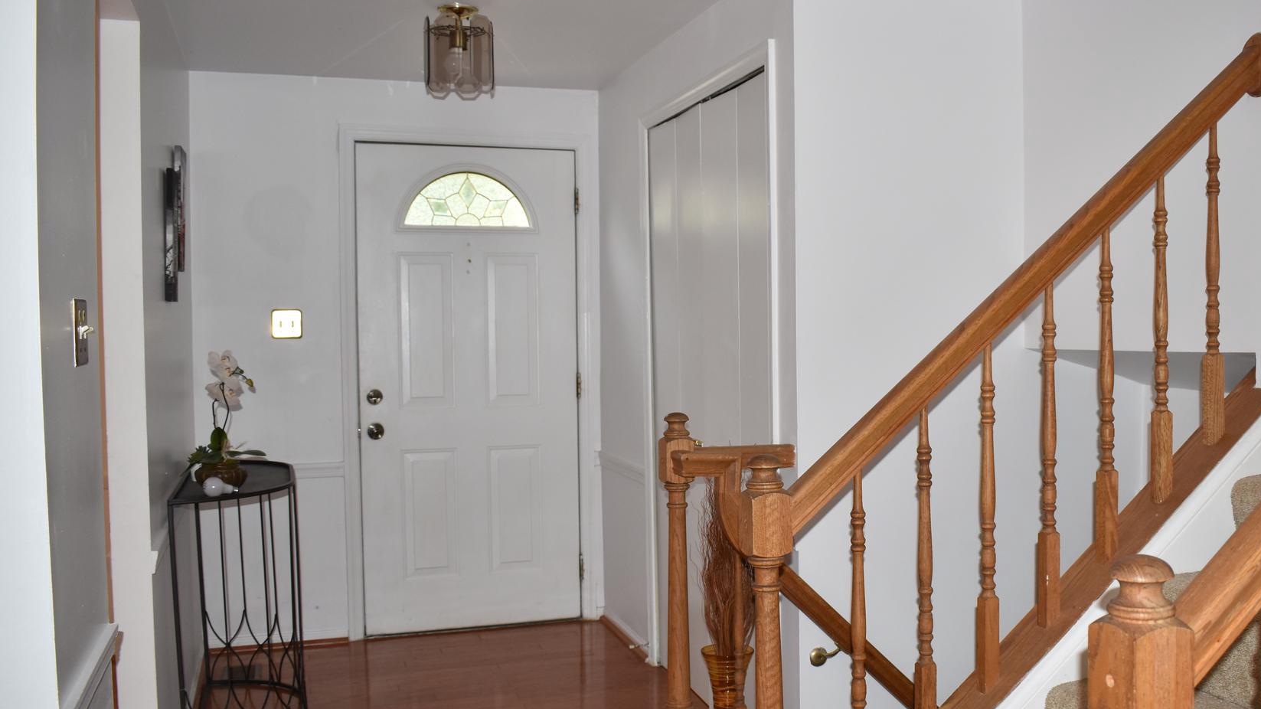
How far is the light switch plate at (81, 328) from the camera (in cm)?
200.5
